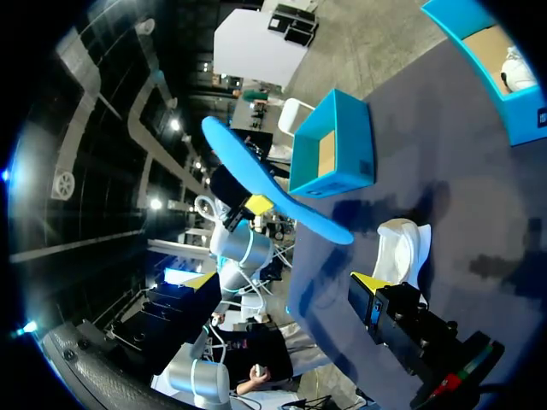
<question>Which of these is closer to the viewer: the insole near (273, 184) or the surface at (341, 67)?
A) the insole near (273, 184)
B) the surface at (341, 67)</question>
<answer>A) the insole near (273, 184)</answer>
